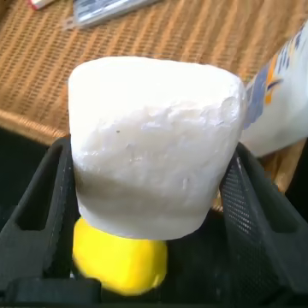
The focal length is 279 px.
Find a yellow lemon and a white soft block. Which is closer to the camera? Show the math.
Yellow lemon: at (120, 262), depth ≈ 20.0 cm
White soft block: at (152, 136), depth ≈ 9.9 cm
Comparison: 9.9 < 20.0
Answer: white soft block
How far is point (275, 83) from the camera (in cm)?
14.1
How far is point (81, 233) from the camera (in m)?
0.217
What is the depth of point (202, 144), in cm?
10.1
